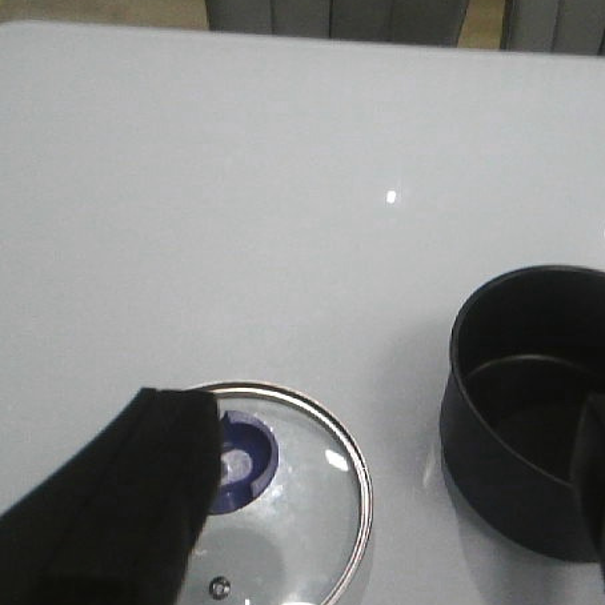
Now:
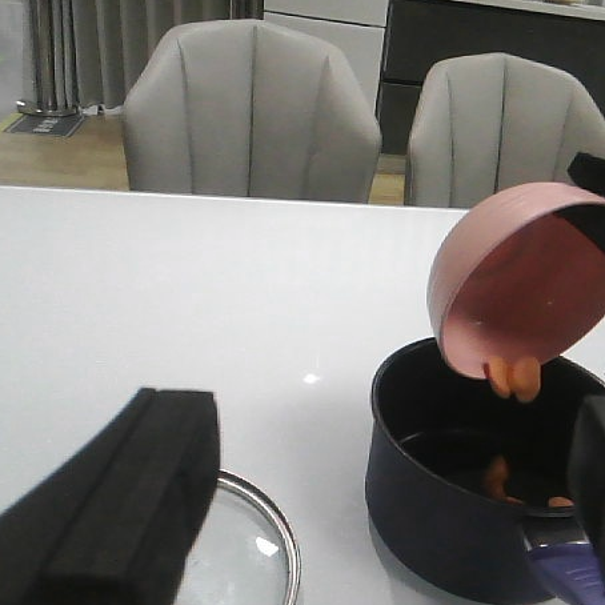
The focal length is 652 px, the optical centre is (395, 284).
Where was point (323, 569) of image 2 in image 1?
[395, 506]
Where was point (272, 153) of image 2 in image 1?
out of view
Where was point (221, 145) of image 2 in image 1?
out of view
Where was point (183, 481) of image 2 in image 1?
on the gripper
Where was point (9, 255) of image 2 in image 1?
[84, 117]
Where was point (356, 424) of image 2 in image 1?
[435, 341]
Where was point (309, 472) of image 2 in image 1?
[385, 395]
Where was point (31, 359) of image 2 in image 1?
[111, 247]
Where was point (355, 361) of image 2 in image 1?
[437, 263]
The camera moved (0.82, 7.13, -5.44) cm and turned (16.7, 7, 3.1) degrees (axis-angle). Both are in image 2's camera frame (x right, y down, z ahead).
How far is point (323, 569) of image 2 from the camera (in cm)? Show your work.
Match in image 1: (395, 506)
Lens distortion: small
Without the rotation = (395, 506) rotated by (-16.7, -7, -3.1) degrees = (328, 754)
Parallax in y = 754 - 569 = 185 px
Pixels from centre = 754 - 284 = 470 px
Depth = (focal length * move down - pixels from centre * move ahead) / parallax = (652 * 7.13 - 470 * (-5.44)) / 185 = (4648.76 - (-2556.8)) / 185 = 7205.56 / 185 = 38.9 cm
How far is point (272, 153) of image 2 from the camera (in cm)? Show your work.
Match in image 1: out of view, so can't triangulate
Estimated depth ~ 135.4 cm
